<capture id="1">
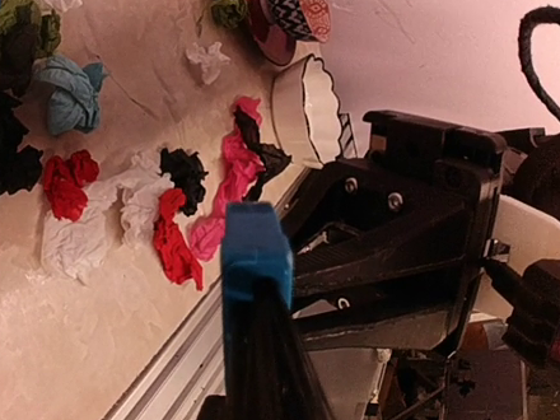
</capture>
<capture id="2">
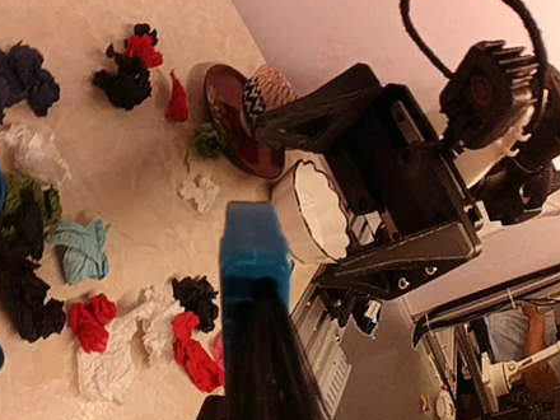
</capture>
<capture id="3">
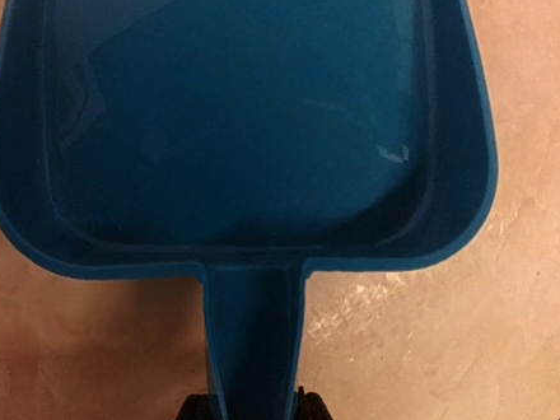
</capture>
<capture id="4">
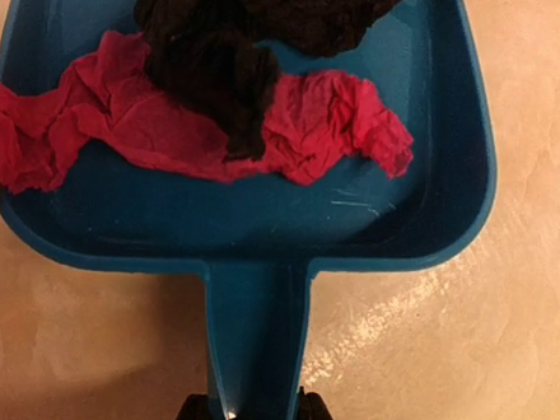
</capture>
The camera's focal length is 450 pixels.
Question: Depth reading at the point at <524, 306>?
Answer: 12.4cm

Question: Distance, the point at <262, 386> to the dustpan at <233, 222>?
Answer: 4.0cm

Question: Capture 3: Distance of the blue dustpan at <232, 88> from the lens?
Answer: 11.1cm

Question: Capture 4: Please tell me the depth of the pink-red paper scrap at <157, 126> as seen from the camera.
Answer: 9.6cm

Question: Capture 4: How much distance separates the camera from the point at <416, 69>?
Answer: 12.0cm

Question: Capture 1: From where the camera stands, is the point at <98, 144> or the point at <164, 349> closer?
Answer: the point at <98, 144>

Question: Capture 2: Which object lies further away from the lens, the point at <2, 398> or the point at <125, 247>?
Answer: the point at <125, 247>

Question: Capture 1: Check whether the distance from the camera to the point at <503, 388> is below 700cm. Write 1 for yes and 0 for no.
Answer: 1

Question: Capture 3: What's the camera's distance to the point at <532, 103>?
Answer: 13.3cm

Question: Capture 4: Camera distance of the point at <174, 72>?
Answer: 8.8cm

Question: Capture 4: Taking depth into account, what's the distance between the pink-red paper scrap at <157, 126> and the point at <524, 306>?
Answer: 11.7cm

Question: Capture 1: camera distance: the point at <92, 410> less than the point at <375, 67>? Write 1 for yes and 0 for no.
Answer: 1

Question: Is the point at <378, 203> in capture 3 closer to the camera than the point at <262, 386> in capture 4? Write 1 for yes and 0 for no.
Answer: 0

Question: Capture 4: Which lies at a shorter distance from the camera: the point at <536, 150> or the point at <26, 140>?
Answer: the point at <26, 140>

